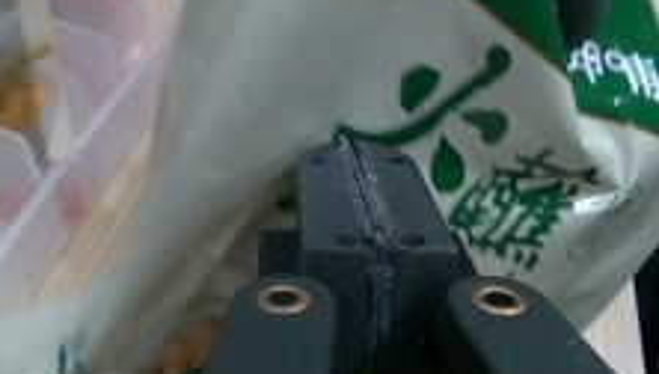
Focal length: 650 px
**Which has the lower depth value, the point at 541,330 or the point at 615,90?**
The point at 541,330

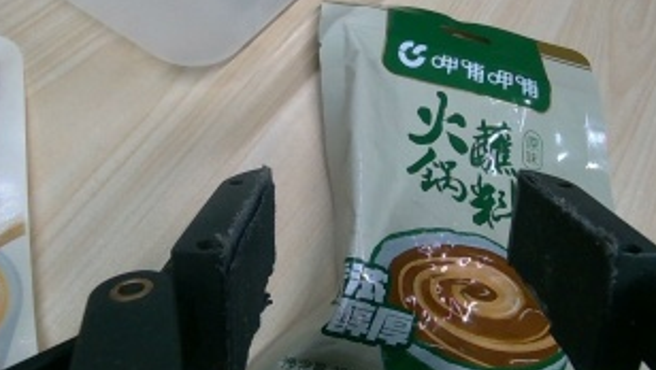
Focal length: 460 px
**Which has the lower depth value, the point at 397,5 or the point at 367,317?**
The point at 367,317

